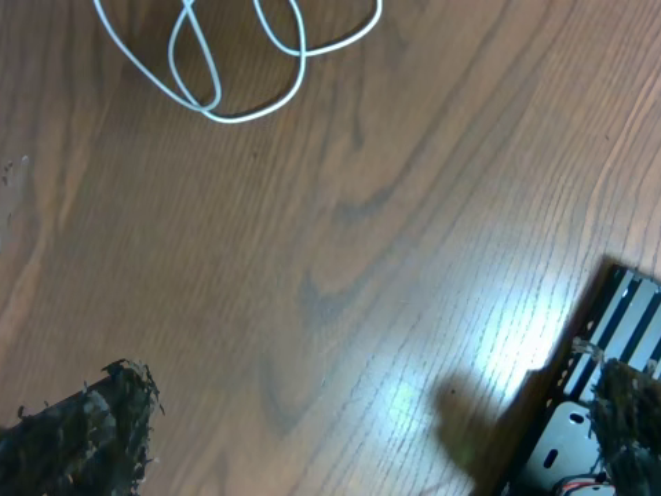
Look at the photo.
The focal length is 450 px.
Looking at this photo, what's the depth of the spot at <292, 343> (centimeters)? No need to be exact. Number only. Answer: 34
What is the distance between the camera and the spot at <471, 25> (centimeters)? No need to be exact. Number only. Answer: 31
Depth estimate for the spot at <595, 106>, please. In centimeters, please. No need to be exact. Number only. Answer: 31
What's the range from the camera to the spot at <350, 470> (centimeters)? No need to be exact. Number only. Answer: 35
How far away from the viewer does the spot at <437, 379> sit (centimeters)? No need to be exact. Number only. Answer: 34
Give me the range from the camera to the spot at <168, 422>. In centimeters, please. No need to be exact. Number only. Answer: 36
